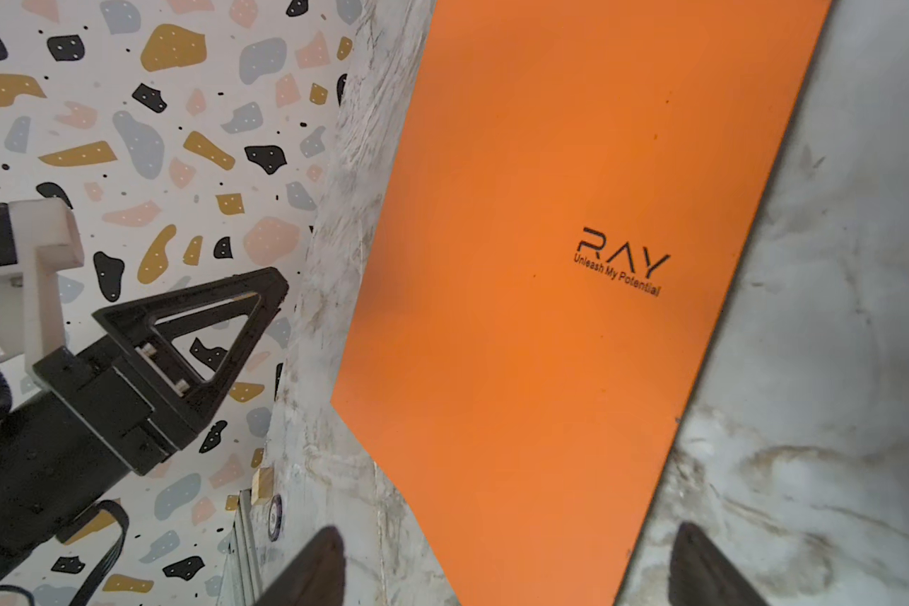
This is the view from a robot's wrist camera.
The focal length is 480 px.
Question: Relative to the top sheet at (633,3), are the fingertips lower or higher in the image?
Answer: lower

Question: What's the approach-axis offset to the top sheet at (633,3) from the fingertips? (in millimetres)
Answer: approx. 143 mm

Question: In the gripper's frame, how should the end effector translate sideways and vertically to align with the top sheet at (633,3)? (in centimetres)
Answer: right by 5.0 cm, up by 9.3 cm

